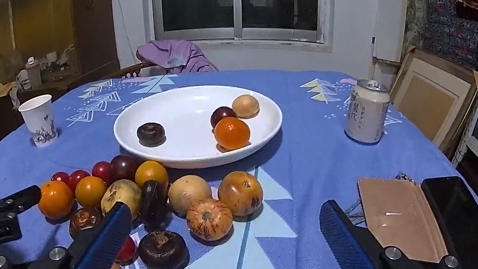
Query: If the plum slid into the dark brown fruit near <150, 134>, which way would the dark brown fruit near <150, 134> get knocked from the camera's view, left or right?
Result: left
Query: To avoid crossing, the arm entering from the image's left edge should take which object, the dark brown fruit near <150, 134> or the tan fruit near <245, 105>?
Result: the dark brown fruit
